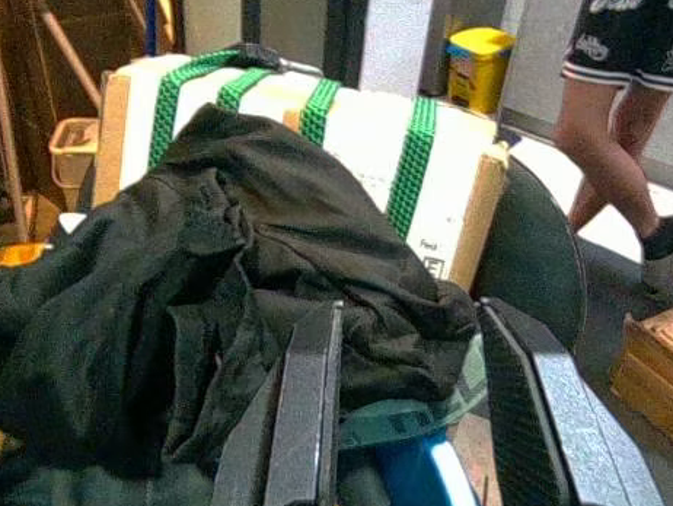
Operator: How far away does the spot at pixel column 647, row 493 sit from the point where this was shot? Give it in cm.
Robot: Somewhere near 6.7 centimeters.
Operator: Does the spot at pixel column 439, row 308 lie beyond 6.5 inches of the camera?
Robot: yes
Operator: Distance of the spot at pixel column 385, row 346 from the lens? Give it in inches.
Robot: Close to 9.6 inches.
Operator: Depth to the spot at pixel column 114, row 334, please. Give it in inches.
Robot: The spot at pixel column 114, row 334 sits about 10.1 inches away.
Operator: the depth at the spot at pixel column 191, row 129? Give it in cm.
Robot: Estimated at 34.0 centimeters.
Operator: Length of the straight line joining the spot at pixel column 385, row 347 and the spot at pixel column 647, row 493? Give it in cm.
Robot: Estimated: 17.6 centimeters.
